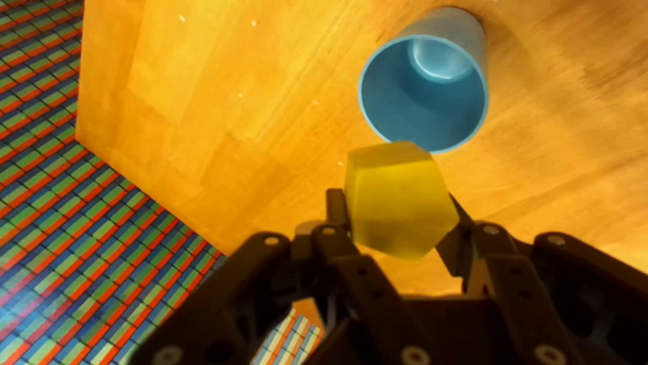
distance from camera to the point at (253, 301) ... 9.7 centimeters.
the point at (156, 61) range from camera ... 41.9 centimeters.
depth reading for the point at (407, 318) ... 7.7 centimeters.
